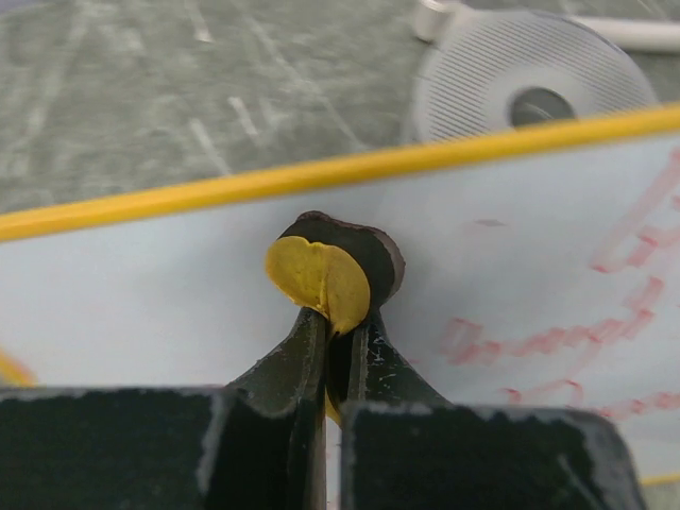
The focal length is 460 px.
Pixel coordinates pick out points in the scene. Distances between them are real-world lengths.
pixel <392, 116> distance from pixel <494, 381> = 0.283 metres.
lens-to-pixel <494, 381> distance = 0.195 metres.
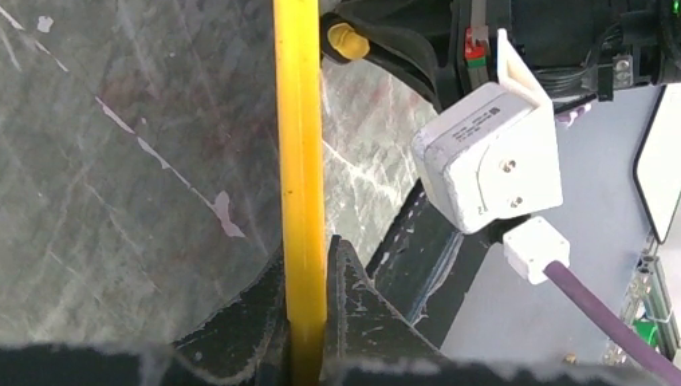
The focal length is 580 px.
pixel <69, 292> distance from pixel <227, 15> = 0.162 metres.
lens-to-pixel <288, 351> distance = 0.078 metres.
